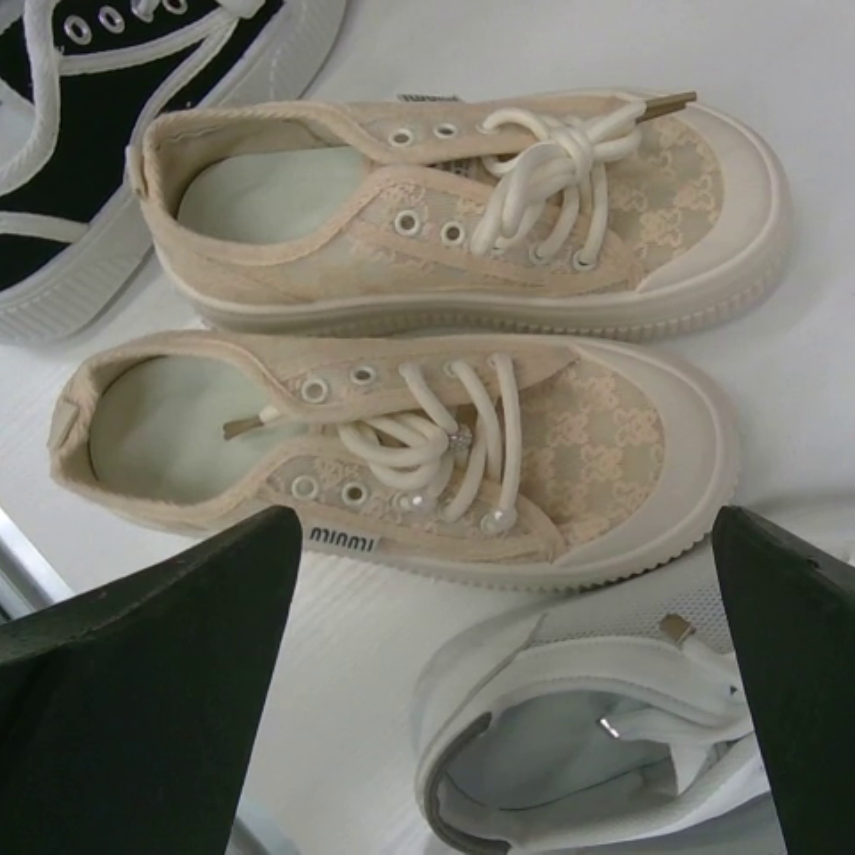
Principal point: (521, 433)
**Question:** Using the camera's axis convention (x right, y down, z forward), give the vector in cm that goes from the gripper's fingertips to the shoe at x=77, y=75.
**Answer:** (-15.3, -14.6, 9.4)

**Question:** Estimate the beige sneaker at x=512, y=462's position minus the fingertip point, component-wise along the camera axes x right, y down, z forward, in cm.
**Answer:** (0.1, -1.1, 7.8)

